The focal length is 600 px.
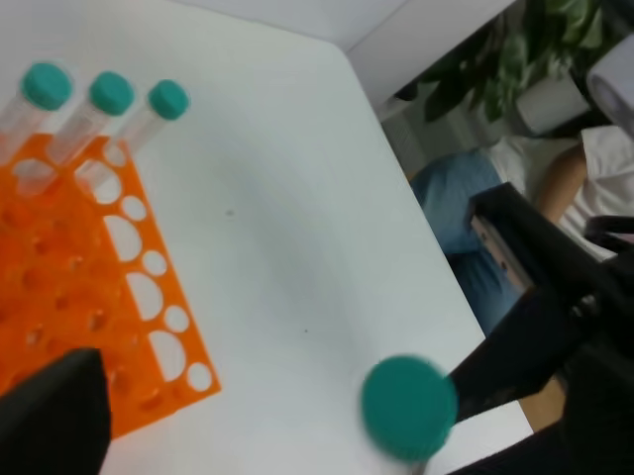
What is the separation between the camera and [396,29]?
0.861 m

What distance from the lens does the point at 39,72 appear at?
25.3cm

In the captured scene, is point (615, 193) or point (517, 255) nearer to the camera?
point (517, 255)

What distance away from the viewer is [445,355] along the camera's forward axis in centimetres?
64.9

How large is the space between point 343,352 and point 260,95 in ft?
0.881

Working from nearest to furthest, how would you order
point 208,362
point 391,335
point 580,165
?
1. point 208,362
2. point 391,335
3. point 580,165

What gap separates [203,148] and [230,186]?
1.50 inches

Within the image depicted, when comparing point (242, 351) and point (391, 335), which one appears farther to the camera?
point (391, 335)

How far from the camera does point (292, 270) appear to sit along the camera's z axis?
52.3 centimetres

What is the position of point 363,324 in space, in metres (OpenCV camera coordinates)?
(0.038, 0.078, 0.565)

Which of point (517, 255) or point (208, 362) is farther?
point (208, 362)

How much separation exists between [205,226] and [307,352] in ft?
0.434

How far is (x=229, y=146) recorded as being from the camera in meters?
0.533

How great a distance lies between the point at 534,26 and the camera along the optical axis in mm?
1321

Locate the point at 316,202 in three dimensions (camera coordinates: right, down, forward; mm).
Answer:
(-6, -38, 595)

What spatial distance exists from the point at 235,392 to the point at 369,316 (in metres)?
0.193

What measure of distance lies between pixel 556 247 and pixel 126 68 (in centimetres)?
37.9

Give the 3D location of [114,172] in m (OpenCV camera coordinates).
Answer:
(-0.121, -0.040, 0.351)

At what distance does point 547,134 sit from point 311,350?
128.67 inches

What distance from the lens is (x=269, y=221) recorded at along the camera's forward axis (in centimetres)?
52.9

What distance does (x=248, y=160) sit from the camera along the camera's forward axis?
1.784ft

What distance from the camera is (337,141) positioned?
2.229 feet

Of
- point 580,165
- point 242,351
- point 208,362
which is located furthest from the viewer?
point 580,165
